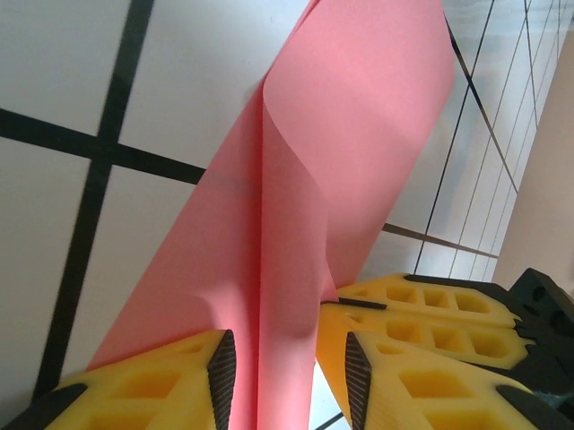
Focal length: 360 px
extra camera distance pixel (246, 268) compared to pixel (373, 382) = 3.3 centimetres
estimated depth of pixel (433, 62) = 16.6 centimetres
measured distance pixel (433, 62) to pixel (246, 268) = 13.6 centimetres
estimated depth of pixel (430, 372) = 7.0 centimetres
